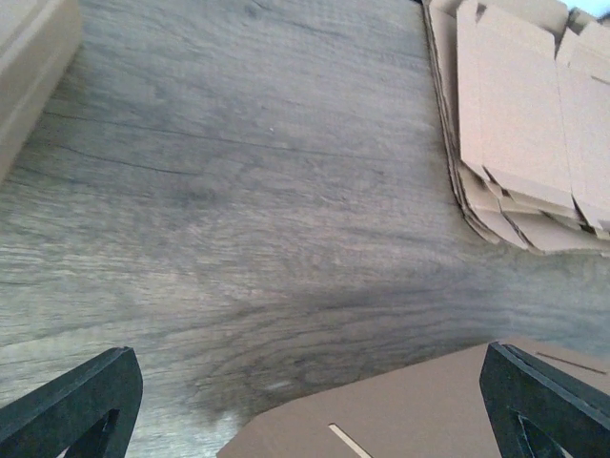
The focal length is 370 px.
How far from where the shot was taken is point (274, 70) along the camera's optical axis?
337mm

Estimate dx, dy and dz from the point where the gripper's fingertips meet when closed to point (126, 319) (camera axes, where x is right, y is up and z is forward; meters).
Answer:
(-0.118, -0.021, 0.143)

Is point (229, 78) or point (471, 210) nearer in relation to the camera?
point (229, 78)

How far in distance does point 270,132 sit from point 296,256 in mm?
109

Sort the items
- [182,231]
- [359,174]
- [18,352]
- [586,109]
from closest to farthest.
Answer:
[18,352] → [182,231] → [359,174] → [586,109]

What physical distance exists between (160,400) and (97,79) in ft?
0.748

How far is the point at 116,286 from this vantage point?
24.1 centimetres

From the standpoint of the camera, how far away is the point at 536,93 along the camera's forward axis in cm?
45.1

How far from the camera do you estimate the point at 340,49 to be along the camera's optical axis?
1.243 feet

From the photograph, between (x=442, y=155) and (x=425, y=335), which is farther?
(x=442, y=155)

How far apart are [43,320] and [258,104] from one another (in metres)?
0.223

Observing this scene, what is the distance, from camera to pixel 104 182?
25.3cm

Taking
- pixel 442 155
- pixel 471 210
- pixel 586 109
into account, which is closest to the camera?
pixel 471 210

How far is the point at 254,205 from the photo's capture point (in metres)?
0.296

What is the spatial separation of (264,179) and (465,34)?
0.310 metres

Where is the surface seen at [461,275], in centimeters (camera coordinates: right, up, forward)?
(15.2, -4.3, 36.9)

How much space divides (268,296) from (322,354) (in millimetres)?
62

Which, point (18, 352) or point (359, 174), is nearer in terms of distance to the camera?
point (18, 352)

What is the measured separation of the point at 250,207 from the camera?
29.4 centimetres

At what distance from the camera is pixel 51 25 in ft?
0.694

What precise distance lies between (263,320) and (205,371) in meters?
0.053

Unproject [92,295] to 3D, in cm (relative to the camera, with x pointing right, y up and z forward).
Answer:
(-13.6, -4.0, 23.4)

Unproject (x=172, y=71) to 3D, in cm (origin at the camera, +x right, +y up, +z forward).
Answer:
(-10.8, 12.8, 29.6)

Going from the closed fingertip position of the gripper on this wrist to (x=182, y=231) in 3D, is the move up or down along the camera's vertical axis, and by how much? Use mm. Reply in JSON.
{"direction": "up", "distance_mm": 35}

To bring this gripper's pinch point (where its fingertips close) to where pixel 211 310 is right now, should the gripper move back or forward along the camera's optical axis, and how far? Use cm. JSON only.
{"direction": "forward", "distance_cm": 16.7}

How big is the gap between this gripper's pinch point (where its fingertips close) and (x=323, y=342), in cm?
20.3

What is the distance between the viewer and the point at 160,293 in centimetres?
25.1
